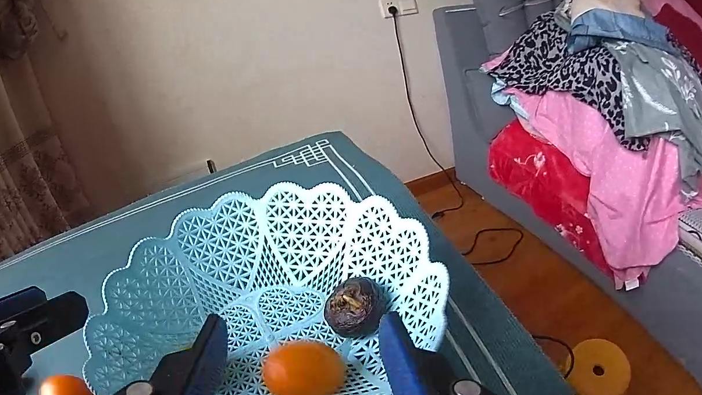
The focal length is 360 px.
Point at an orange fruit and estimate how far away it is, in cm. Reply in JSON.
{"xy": [298, 372], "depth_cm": 16.9}
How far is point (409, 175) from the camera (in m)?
1.685
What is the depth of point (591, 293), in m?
0.925
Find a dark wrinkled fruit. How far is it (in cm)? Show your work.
Pixel: (353, 311)
Edge pixels: (343, 337), (366, 277)
Apparent span = √((366 − 343)² + (337 − 277)²) = 64 px
Real span ≈ 3.8 cm
Depth = focal length × real span / apparent span = 360 × 3.8 / 64 = 21.4 cm
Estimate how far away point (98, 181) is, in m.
1.385
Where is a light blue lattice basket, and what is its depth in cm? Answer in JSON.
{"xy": [263, 263], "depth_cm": 28.5}
